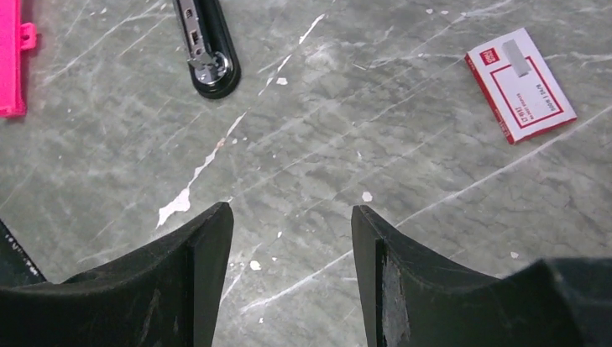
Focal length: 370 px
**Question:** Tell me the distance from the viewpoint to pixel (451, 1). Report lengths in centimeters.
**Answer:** 26.3 cm

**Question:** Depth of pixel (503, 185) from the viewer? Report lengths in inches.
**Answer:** 9.2 in

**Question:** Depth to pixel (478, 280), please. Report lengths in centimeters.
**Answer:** 7.2 cm

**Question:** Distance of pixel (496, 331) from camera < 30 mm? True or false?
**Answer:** false

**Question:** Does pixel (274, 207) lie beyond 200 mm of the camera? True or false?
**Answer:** true

